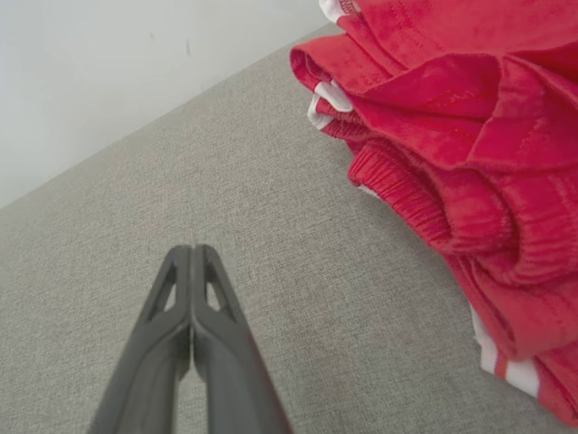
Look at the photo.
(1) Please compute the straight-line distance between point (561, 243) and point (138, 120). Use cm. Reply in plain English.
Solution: 54.4 cm
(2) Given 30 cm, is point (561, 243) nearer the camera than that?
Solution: yes
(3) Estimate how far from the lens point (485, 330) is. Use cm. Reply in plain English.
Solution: I'd say 15.8 cm.
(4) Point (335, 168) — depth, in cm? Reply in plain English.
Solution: Roughly 23.9 cm from the viewpoint.
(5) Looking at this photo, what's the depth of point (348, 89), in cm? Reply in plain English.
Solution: That's 16.1 cm.
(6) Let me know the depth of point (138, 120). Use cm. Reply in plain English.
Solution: About 56.9 cm from the camera.
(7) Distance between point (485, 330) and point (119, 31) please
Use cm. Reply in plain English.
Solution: 50.7 cm
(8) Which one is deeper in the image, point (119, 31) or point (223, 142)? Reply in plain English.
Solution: I think point (119, 31).
